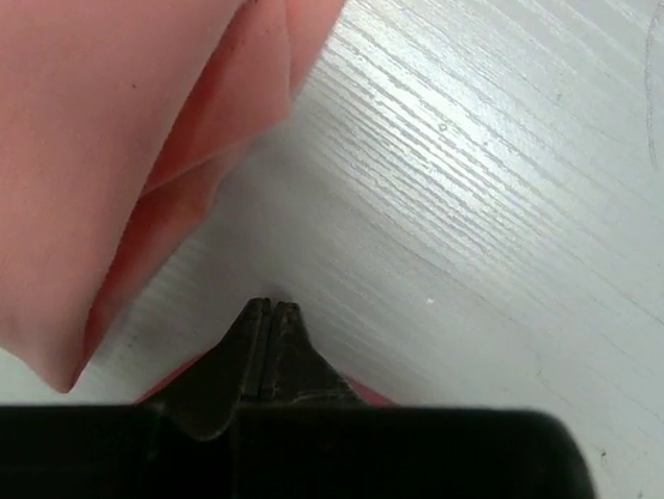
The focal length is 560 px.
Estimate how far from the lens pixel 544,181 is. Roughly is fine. Somewhere near 0.15 m.
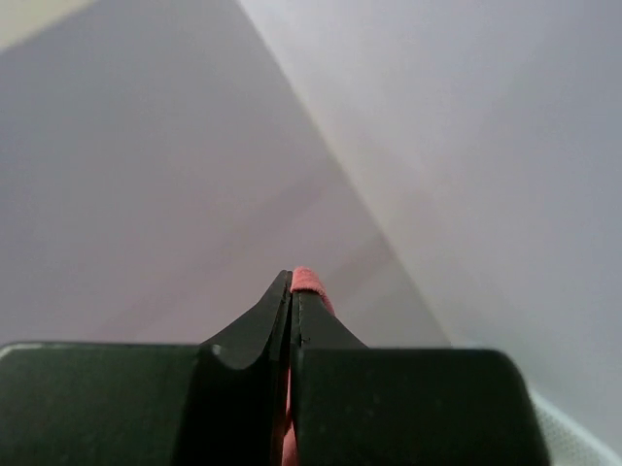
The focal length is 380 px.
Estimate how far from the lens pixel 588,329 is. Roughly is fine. Somewhere near 0.42 m.
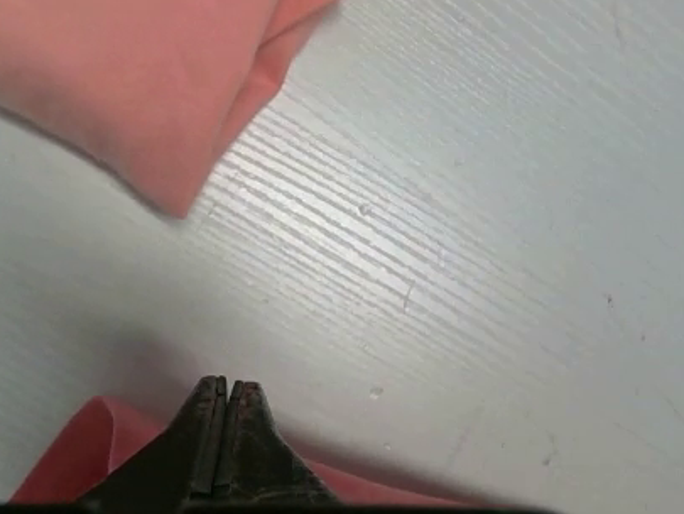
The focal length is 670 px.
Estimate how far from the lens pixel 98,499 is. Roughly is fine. Somewhere near 0.08 m.
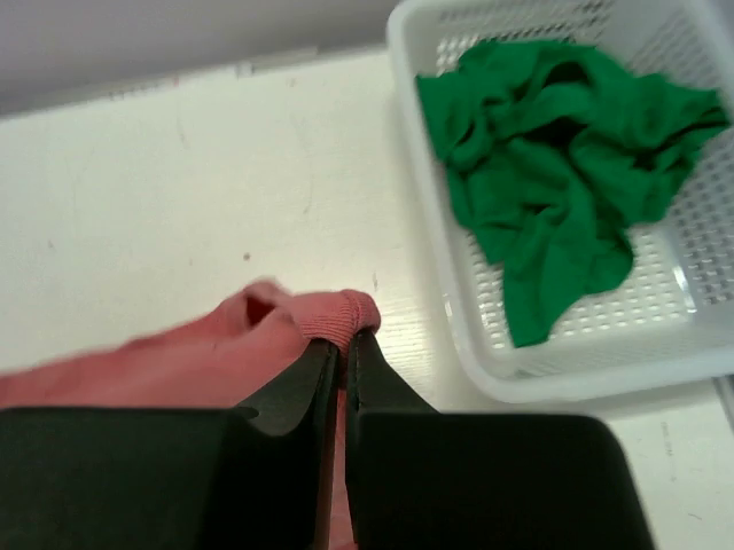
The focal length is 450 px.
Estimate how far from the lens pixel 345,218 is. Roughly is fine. Somewhere near 0.45 m.
